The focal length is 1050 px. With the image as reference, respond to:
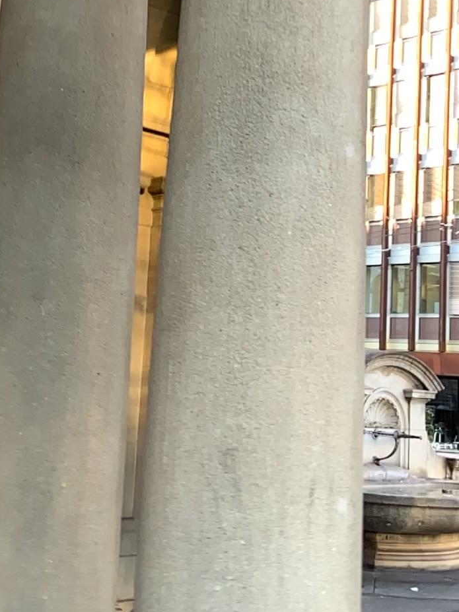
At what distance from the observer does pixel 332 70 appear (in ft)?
6.27

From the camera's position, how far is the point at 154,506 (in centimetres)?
188

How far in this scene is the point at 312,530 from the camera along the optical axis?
1846mm

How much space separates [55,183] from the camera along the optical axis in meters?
2.37

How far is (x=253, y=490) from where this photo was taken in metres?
1.83

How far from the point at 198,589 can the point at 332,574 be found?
230 millimetres

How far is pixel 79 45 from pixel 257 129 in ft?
2.39

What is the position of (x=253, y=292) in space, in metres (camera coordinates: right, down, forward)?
(0.04, -0.02, 1.86)

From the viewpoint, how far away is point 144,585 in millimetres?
1863

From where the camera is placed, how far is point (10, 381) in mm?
2321

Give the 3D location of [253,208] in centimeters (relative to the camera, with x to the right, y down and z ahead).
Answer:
(4, -17, 187)

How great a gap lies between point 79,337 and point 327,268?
0.72 metres

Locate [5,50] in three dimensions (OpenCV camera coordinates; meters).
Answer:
(-0.53, -0.60, 2.42)

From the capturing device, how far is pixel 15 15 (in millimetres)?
2408

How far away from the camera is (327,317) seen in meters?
1.87
